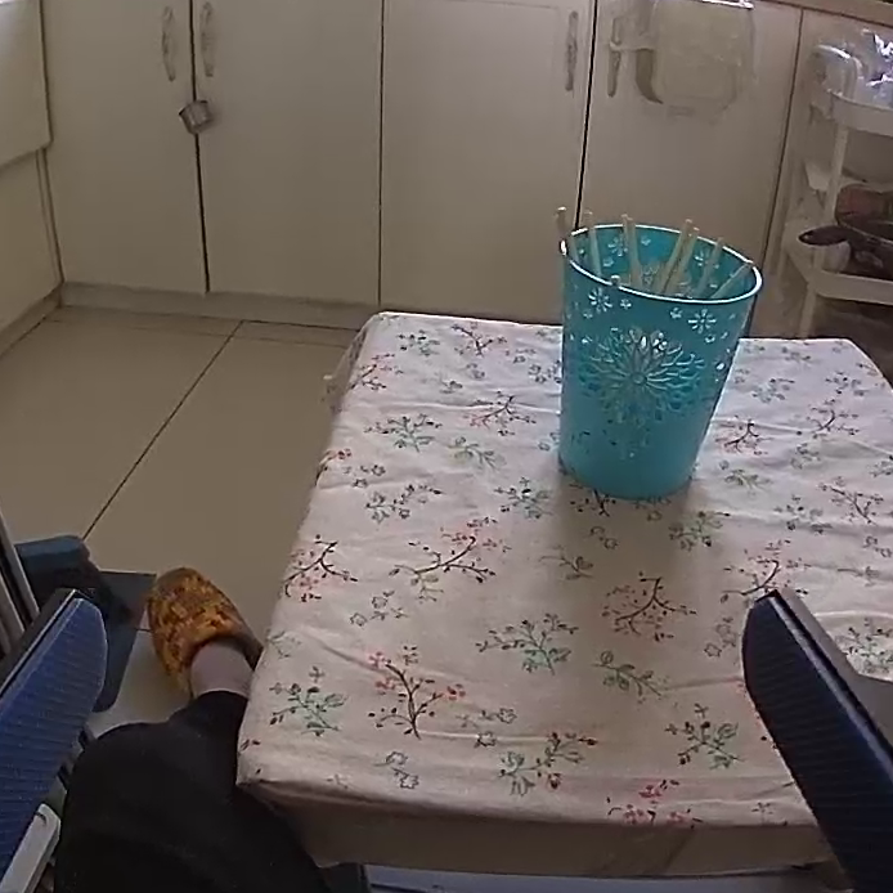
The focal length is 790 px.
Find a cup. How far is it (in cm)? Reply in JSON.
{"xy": [641, 376], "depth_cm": 47.5}
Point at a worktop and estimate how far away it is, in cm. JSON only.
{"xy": [490, 672], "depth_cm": 39.4}
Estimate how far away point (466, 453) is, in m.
0.567
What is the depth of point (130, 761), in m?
0.327
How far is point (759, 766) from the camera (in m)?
0.331
